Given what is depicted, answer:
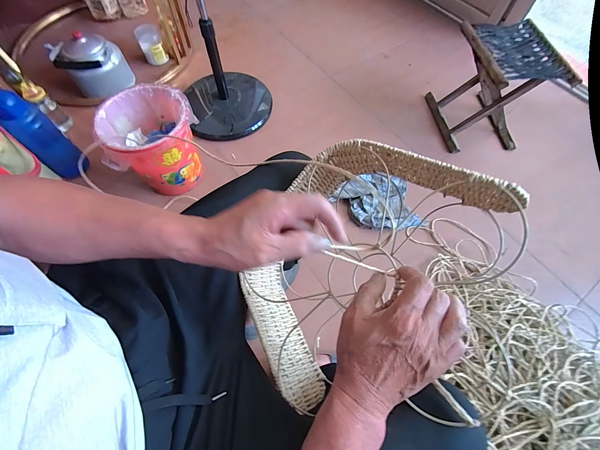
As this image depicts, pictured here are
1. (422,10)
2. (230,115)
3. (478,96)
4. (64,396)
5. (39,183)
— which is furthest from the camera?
(422,10)

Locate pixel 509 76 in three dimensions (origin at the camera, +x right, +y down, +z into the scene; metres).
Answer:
(0.607, -0.429, 0.826)

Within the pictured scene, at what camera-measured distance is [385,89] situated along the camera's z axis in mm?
1224

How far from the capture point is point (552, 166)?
1.026 m

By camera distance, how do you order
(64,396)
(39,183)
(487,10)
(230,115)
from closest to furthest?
(64,396) < (39,183) < (230,115) < (487,10)

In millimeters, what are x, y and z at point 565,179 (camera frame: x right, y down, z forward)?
(933, -159, 1002)

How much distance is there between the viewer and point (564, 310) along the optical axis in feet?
2.429

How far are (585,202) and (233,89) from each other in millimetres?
1320

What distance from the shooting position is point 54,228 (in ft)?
0.946

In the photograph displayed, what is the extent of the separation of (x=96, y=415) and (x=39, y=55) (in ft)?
5.328

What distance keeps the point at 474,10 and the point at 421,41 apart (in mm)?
290

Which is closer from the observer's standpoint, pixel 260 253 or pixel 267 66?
pixel 260 253

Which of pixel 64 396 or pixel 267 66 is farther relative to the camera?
pixel 267 66

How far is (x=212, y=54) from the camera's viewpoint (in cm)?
95.4

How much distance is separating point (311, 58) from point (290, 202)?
1.251 metres

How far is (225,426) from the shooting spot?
0.331 meters

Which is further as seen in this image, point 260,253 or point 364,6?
point 364,6

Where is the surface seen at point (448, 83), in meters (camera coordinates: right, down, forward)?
(0.626, -0.599, 1.205)

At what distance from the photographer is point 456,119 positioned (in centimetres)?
121.6

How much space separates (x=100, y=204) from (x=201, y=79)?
1.079m

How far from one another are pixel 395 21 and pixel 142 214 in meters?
1.667

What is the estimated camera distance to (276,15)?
4.687 feet

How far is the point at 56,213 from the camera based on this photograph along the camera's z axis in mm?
287
